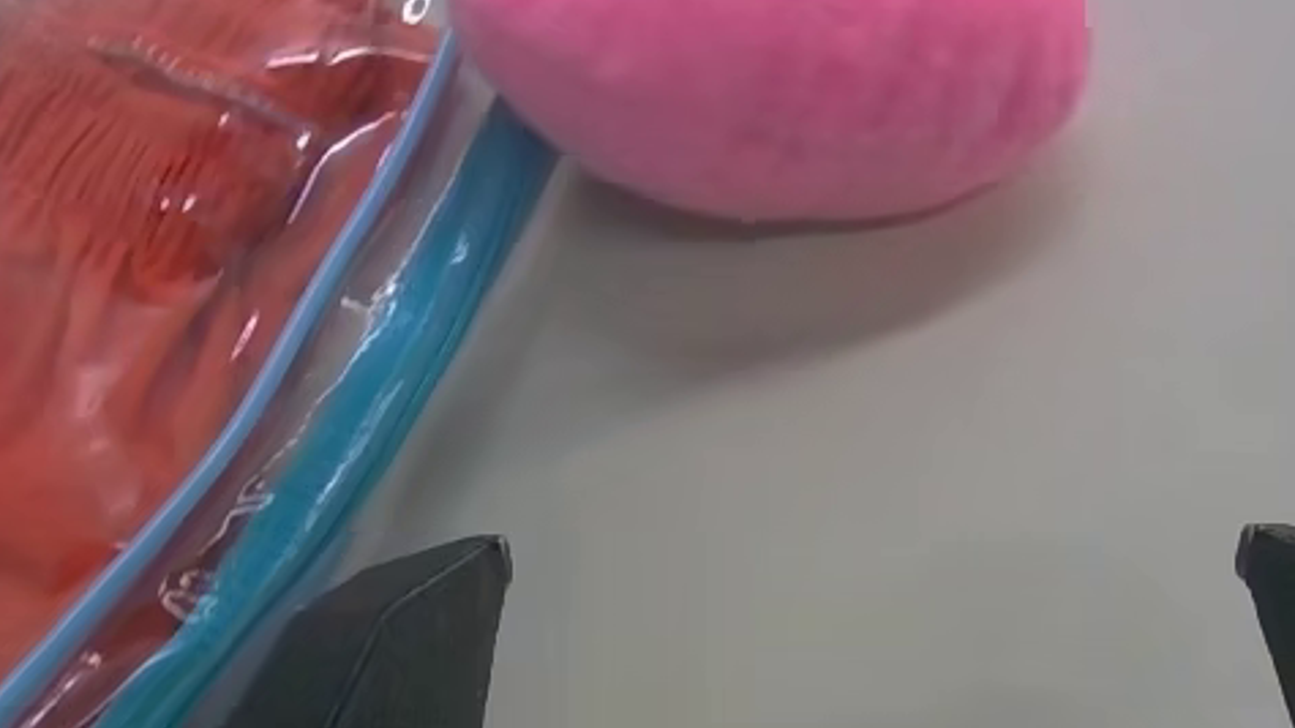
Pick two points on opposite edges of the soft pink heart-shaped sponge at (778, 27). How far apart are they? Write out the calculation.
Physical size ≈ 9.0 cm
Endpoints: (459, 27), (1086, 27)
Size in the image = 1086 - 459 = 627 px
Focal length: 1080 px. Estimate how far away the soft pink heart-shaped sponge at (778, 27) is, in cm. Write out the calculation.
Distance = focal length · physical size / size in the image = 1080 · 9.0 / 627 = 15.5 cm
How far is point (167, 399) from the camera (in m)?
0.156
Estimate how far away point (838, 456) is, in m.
0.169
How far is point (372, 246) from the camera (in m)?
0.161
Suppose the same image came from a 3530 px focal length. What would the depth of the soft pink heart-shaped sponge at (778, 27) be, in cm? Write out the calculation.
Distance = focal length · physical size / size in the image = 3530 · 9.0 / 627 = 50.7 cm
